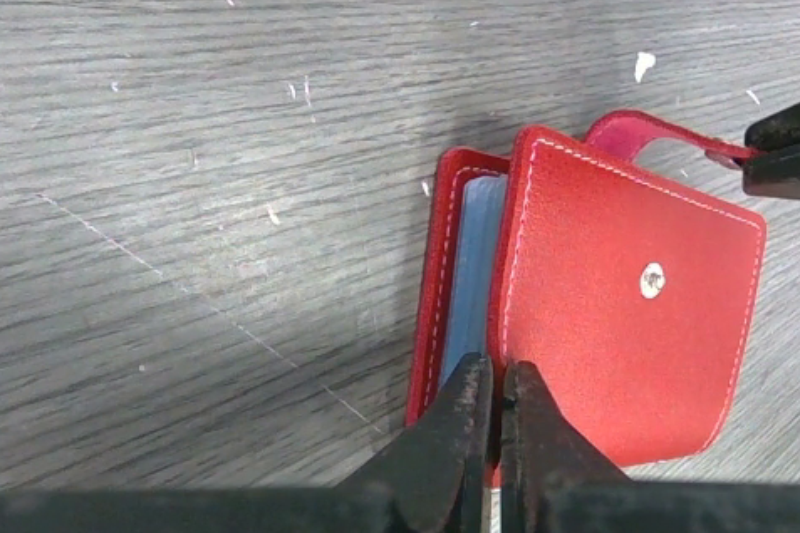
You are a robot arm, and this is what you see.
From the end effector fingertips to the wallet it is 0.04 m.
